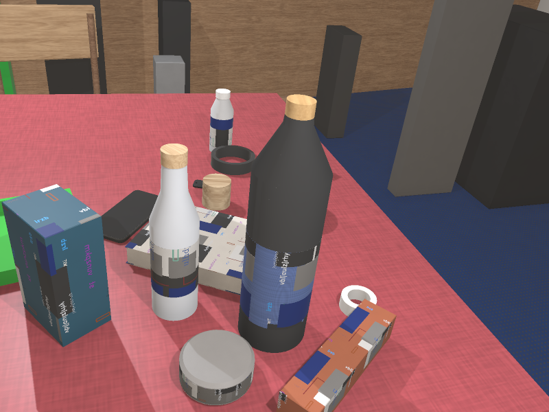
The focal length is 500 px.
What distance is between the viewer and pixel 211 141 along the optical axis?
3.499 feet

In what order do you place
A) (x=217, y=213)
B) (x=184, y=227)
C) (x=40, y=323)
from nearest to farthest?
1. (x=184, y=227)
2. (x=40, y=323)
3. (x=217, y=213)

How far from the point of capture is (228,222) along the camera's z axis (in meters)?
0.798

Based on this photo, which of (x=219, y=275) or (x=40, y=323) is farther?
(x=219, y=275)

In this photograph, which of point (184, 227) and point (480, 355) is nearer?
point (184, 227)

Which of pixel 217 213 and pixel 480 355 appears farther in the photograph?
pixel 217 213

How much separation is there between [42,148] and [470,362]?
0.878 m

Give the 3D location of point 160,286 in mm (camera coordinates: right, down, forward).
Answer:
(-142, 100, 617)

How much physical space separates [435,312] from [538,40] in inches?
81.51

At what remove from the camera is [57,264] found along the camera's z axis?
532mm

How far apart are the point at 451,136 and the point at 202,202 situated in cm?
201.4

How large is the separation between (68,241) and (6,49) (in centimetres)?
179.2

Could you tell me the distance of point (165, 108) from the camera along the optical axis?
126.6 cm

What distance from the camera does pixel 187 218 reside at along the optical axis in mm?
575

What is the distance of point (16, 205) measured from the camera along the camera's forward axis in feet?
1.807

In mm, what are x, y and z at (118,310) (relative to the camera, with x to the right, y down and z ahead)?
(-205, 136, 650)

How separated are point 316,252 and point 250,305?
10.5 centimetres

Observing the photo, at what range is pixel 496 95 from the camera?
255.1 centimetres

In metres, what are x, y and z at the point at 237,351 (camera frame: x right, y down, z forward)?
(-0.043, 0.166, 0.565)

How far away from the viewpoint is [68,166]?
96.1 centimetres

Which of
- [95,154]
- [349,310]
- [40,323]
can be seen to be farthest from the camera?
[95,154]

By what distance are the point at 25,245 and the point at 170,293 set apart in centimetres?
17.5

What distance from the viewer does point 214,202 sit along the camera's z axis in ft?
2.857
